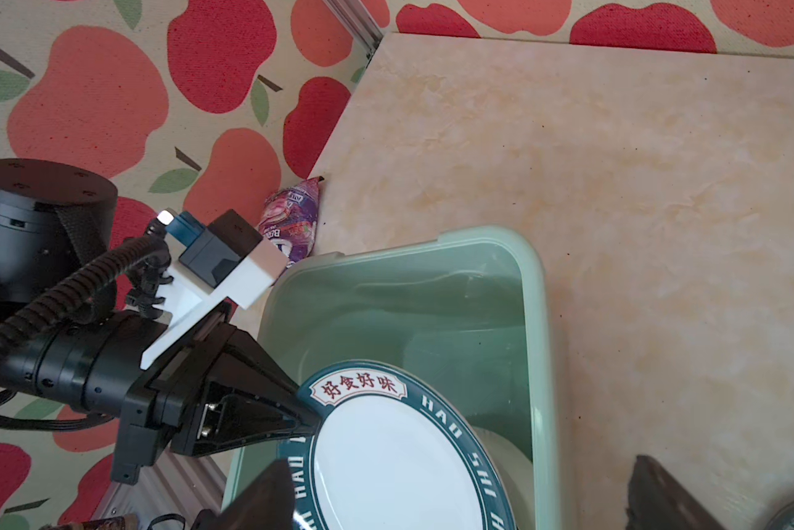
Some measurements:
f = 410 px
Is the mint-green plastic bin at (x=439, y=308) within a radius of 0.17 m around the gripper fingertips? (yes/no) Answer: No.
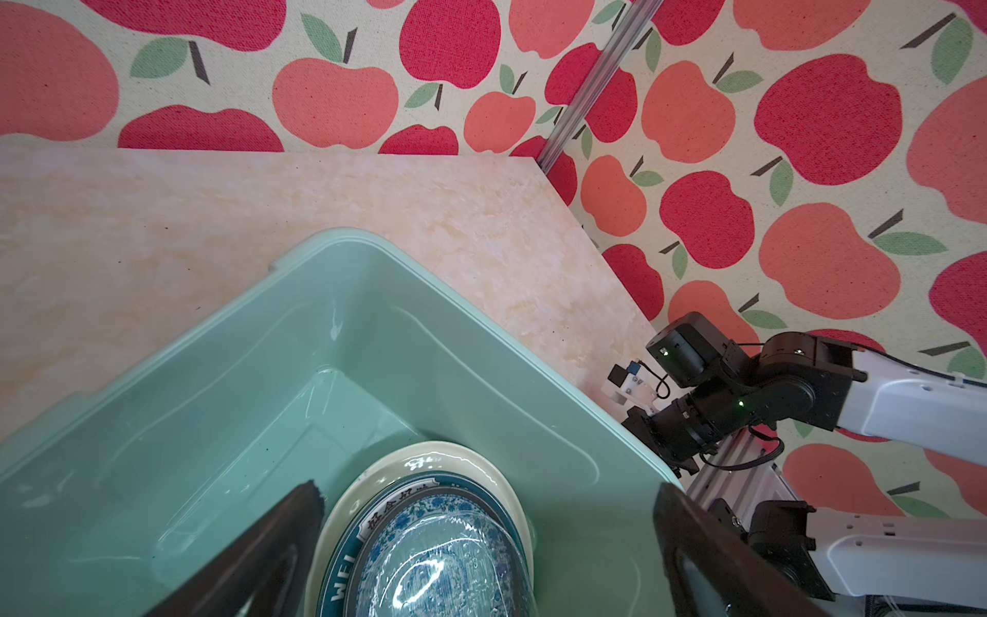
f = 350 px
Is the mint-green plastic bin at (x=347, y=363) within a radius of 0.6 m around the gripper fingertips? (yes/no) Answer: Yes.
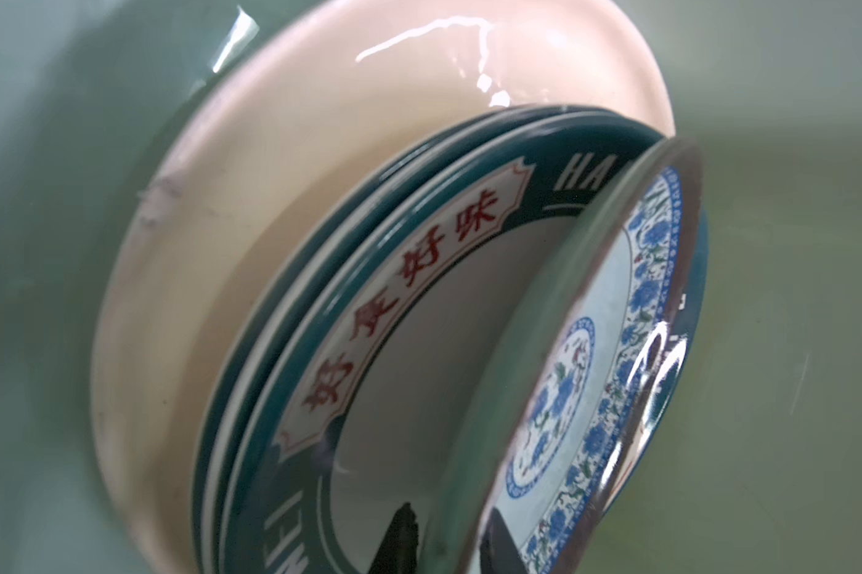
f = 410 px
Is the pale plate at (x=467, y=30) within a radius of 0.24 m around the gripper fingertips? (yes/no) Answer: Yes.
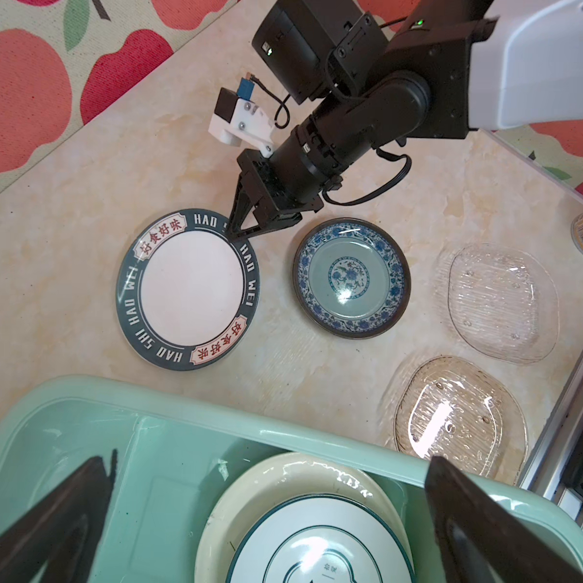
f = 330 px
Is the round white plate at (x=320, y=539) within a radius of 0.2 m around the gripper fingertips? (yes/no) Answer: No.
